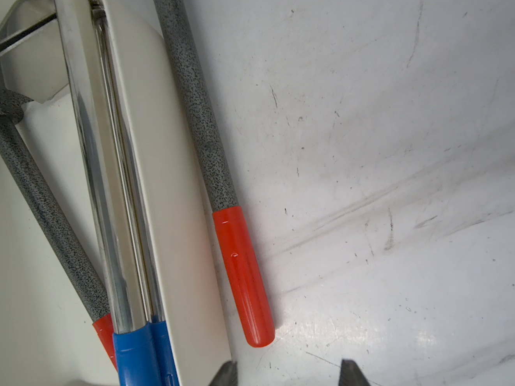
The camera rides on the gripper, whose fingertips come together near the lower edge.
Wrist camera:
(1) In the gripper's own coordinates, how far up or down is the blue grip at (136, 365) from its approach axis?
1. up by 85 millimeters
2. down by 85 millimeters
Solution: 2
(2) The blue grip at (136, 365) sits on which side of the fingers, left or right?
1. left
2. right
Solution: 1
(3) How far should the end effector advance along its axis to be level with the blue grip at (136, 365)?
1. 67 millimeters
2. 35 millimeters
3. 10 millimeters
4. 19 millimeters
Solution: 1
